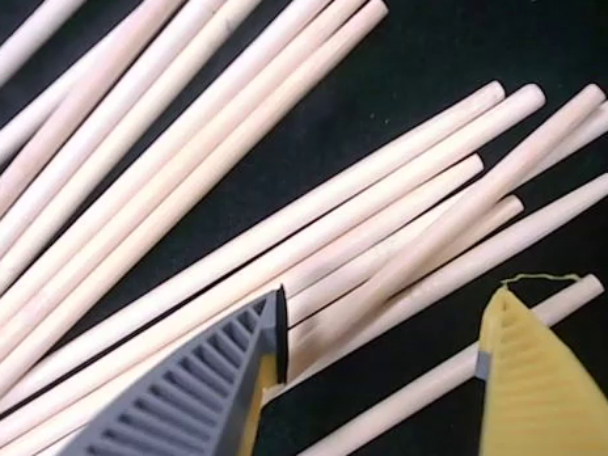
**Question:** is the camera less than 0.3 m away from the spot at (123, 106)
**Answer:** Yes

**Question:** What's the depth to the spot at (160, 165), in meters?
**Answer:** The depth is 0.139 m.

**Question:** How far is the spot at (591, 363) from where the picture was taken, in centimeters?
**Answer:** 13.0 cm from the camera.

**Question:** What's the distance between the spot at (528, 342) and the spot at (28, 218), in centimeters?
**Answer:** 11.5 cm or so.

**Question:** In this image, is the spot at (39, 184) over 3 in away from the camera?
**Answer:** Yes

